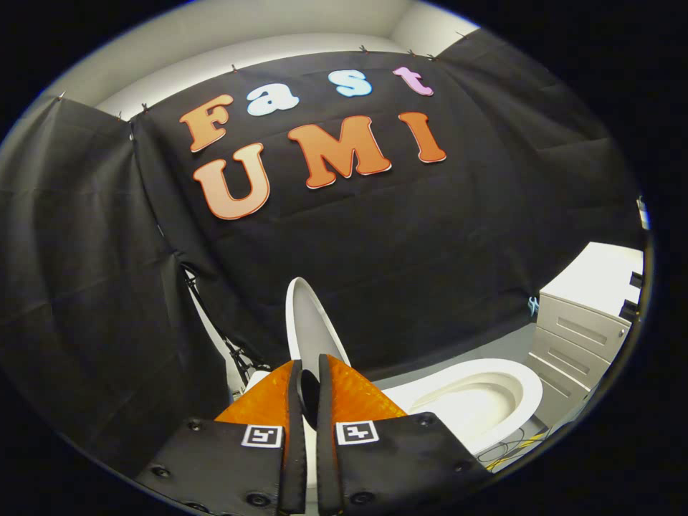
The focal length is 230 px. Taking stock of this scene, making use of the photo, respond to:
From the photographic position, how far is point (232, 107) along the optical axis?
0.848 metres

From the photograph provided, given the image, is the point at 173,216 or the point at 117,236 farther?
the point at 173,216

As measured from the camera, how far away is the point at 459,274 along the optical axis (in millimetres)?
1124

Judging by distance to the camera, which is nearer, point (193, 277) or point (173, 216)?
point (173, 216)

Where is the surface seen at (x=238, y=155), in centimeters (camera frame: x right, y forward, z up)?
(-46.0, 89.8, 54.9)

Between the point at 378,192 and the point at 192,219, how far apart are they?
3.015 feet

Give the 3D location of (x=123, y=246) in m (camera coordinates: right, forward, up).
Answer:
(-0.873, 0.633, 0.066)

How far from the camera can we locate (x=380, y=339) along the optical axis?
1.192m

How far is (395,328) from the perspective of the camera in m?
1.177

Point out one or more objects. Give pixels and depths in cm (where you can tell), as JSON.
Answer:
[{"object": "white cabinet", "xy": [590, 315]}, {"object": "open bowl", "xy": [475, 401]}, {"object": "lid", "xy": [309, 326]}, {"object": "black cloth wall", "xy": [346, 244], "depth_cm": 104.3}]

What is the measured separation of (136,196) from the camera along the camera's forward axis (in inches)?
29.82

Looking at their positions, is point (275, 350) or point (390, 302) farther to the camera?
point (275, 350)

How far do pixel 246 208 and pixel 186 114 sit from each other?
29.81 inches

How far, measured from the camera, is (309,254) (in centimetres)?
104.6

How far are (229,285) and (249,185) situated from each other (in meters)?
0.617

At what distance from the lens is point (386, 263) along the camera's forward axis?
42.46 inches

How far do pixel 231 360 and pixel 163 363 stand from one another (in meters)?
0.524

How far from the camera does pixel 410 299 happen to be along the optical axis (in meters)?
1.137
